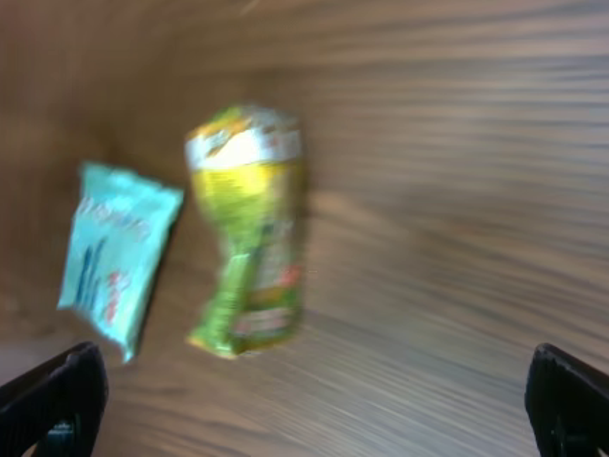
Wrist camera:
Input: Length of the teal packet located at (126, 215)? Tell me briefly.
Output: That's around 4 inches.
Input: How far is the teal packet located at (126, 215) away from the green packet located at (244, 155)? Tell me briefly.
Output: About 5 inches apart.
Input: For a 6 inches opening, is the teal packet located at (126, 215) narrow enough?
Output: yes
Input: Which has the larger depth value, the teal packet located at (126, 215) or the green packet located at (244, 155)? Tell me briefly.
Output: The farther one is the teal packet.
